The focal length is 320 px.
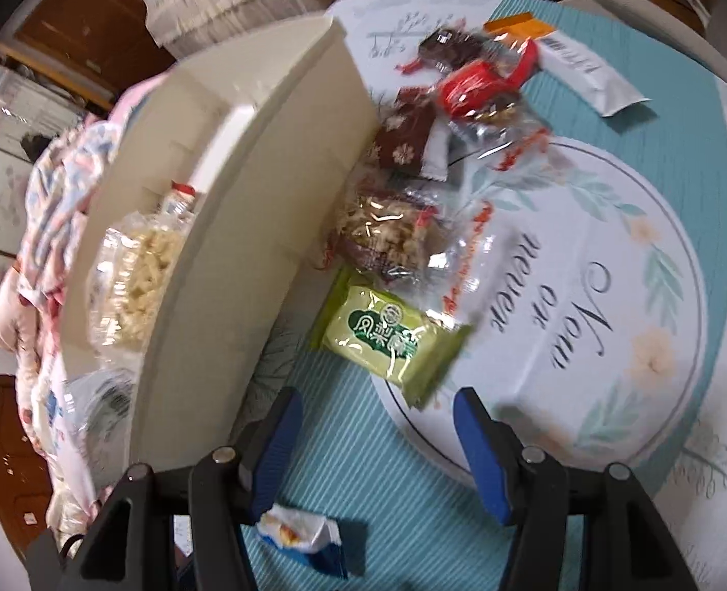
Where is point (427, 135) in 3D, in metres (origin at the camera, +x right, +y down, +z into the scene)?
(0.037, -0.097, 0.169)

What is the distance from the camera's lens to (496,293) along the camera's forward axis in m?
0.152

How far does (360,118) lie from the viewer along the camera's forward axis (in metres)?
0.180

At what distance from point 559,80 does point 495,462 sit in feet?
0.797

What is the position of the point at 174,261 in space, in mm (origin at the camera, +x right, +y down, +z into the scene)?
(-82, -15, 118)

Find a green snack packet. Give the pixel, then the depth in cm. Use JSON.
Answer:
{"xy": [389, 340], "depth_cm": 15.3}

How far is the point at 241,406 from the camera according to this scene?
201 mm

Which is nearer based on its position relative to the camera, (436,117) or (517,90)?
(517,90)

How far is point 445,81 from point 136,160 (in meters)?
0.306

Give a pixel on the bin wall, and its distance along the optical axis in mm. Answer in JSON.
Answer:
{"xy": [253, 245], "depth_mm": 156}

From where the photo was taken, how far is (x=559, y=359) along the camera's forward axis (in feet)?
0.436

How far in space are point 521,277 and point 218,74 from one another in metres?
0.311

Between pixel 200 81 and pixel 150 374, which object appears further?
pixel 200 81

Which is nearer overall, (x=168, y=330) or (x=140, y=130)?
(x=168, y=330)

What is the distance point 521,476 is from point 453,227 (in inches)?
5.27

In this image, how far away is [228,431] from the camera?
0.198m

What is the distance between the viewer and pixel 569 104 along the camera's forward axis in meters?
0.150

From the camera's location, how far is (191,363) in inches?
5.75

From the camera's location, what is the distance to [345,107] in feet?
0.535

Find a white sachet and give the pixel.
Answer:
(590, 73)
